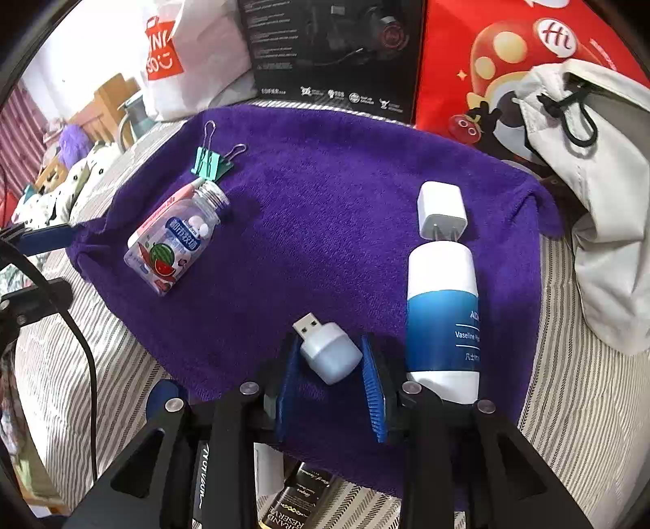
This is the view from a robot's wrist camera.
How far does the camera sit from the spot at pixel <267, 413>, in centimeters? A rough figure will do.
7 centimeters.
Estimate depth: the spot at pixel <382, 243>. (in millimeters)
152 millimeters.
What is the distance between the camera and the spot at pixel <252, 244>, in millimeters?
160 millimeters.
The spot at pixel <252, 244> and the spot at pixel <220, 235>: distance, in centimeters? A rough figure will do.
3 centimeters.
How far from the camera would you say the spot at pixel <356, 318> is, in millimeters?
133 millimeters.
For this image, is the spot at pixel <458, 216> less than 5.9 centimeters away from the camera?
No.
